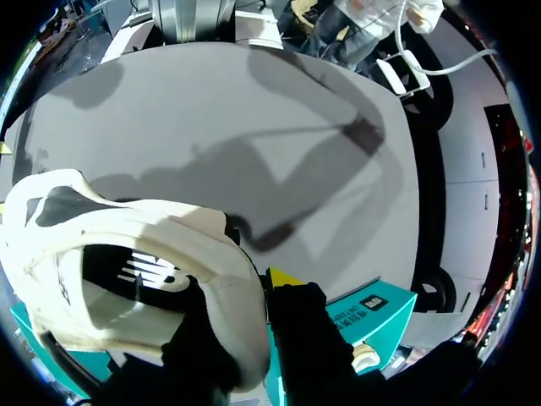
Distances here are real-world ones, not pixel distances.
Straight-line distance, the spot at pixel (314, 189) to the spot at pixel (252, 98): 21.3cm.
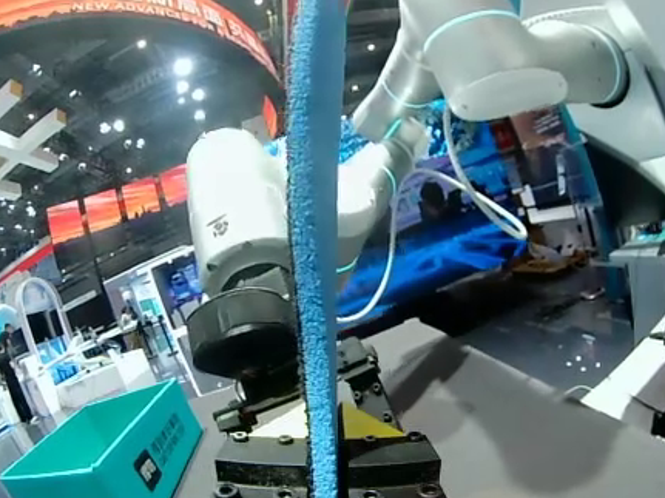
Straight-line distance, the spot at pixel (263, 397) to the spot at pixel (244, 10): 548.9cm.
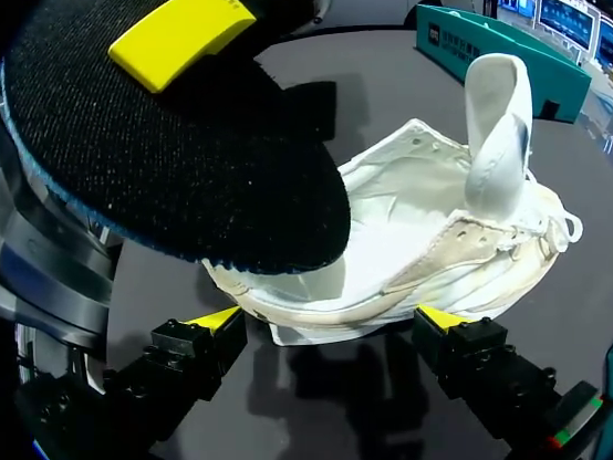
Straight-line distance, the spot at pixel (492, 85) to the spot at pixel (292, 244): 10.5cm.
